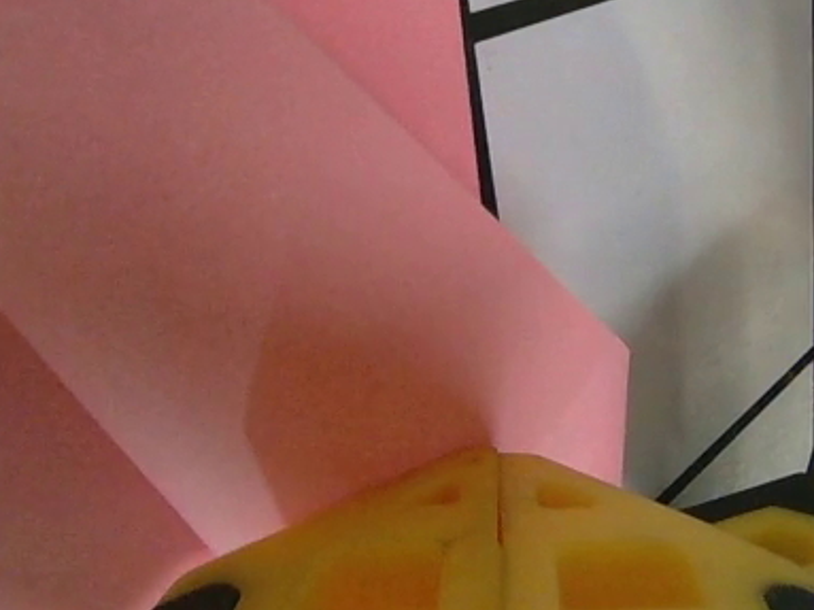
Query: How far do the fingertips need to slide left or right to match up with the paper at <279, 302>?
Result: Roughly 2.1 cm to the left for the paper at <279, 302>.
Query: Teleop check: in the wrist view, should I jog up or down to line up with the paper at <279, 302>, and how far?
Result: Approximately 2.4 cm up.
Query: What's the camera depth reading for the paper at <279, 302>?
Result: The camera is 8.5 cm from the paper at <279, 302>.
